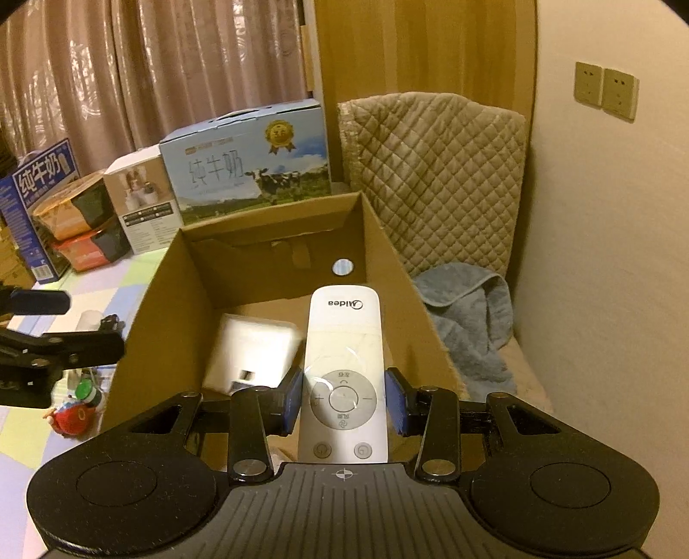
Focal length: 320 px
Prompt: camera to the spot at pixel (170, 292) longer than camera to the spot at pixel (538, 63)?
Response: No.

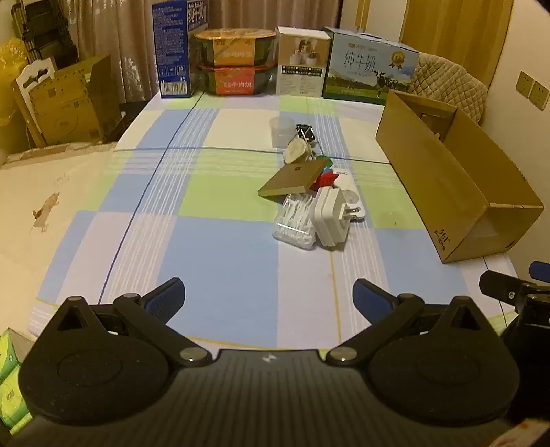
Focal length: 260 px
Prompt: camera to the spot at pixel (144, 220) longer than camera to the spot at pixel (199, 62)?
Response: No.

